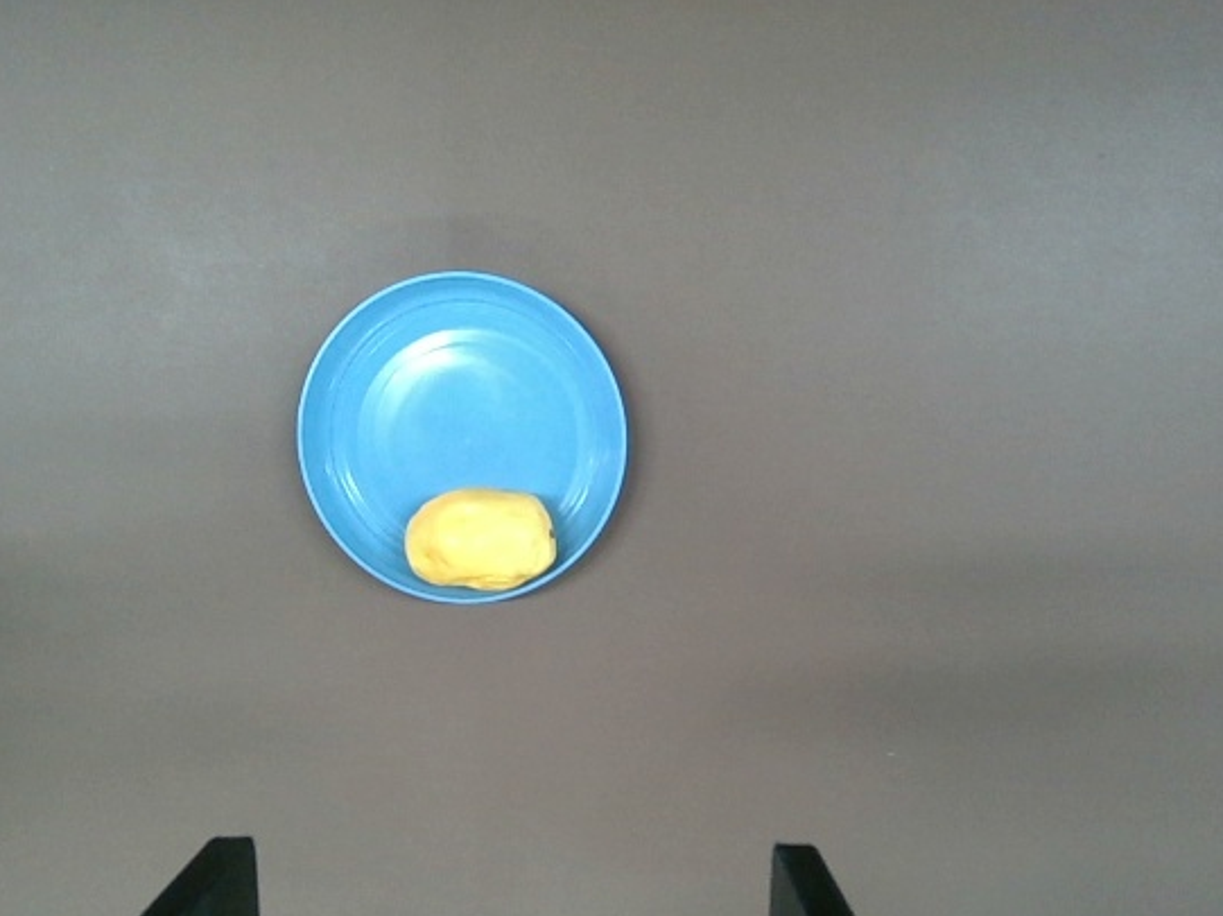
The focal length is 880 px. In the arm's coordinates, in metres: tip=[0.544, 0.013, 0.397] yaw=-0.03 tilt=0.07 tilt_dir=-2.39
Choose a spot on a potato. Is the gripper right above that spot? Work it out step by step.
Potato: at (487, 539)
Where the gripper would land: (584, 537)
Error right in the picture ~ -0.057 m
Error up in the picture ~ 0.004 m
Picture right, in the arm's axes = (cos(yaw), sin(yaw)) = (cos(-0.03), sin(-0.03)) = (1.000, -0.030)
Picture up, in the arm's axes = (-sin(yaw), cos(yaw)) = (0.030, 1.000)
Move = error right * picture right + error up * picture up = -0.057 * (1.000, -0.030) + 0.004 * (0.030, 1.000) = (-0.057, 0.006) m
Goal = tip + move = (0.544, 0.013) + (-0.057, 0.006) = (0.487, 0.019) m
Distance to move = sqrt((-0.057)**2 + 0.006**2) = 0.057 m
Lined up (within 0.02 m)? 0.057 >= 0.02, so no
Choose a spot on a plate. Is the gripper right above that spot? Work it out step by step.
Plate: at (455, 381)
Where the gripper would land: (584, 537)
Error right in the picture ~ -0.080 m
Error up in the picture ~ 0.098 m
Picture right, in the arm's axes = (cos(yaw), sin(yaw)) = (cos(-0.03), sin(-0.03)) = (1.000, -0.030)
Picture up, in the arm's axes = (-sin(yaw), cos(yaw)) = (0.030, 1.000)
Move = error right * picture right + error up * picture up = -0.080 * (1.000, -0.030) + 0.098 * (0.030, 1.000) = (-0.077, 0.100) m
Goal = tip + move = (0.544, 0.013) + (-0.077, 0.100) = (0.467, 0.113) m
Distance to move = sqrt((-0.077)**2 + 0.100**2) = 0.126 m
Lined up (within 0.02 m)? 0.126 >= 0.02, so no
